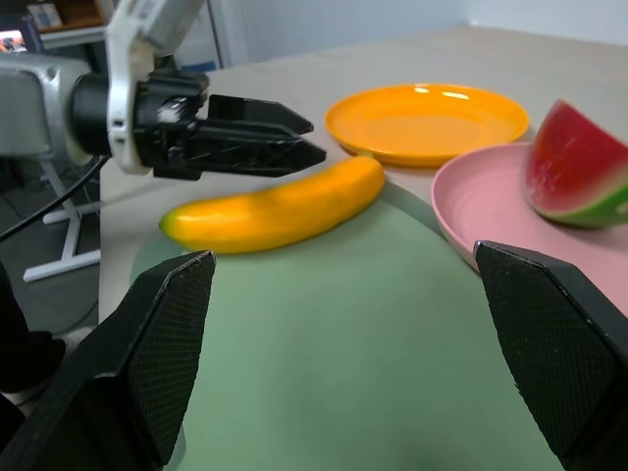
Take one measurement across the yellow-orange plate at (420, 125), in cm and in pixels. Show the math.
Real size ≈ 18.8 cm
Opposite edges: (327, 125), (527, 125)
Size in the image = 527 - 327 = 200 px
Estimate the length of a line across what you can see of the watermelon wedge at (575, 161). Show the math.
Real size ≈ 7.5 cm
Opposite edges: (575, 109), (575, 225)
Size in the image = 225 - 109 = 116 px
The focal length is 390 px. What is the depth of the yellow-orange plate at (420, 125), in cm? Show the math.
Distance = focal length × real size / size in the image = 390 × 18.8 / 200 = 36.7 cm
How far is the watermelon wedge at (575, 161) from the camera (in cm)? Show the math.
Distance = focal length × real size / size in the image = 390 × 7.5 / 116 = 25.2 cm
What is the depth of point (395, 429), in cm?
15.8
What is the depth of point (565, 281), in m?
0.071
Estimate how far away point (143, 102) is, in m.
0.212
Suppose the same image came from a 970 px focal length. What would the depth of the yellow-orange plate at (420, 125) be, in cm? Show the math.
Distance = focal length × real size / size in the image = 970 × 18.8 / 200 = 91.2 cm
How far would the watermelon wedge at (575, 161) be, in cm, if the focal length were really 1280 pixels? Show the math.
Distance = focal length × real size / size in the image = 1280 × 7.5 / 116 = 82.8 cm
